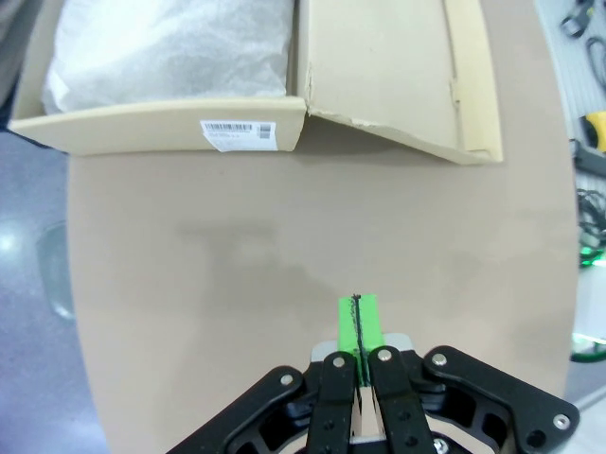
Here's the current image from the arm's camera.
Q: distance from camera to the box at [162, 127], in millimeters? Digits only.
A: 216
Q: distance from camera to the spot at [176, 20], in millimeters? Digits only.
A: 196
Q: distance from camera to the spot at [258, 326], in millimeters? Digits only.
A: 309
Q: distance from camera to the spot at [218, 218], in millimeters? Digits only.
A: 304
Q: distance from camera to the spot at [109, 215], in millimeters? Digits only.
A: 291
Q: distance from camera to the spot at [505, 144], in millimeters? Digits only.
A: 341
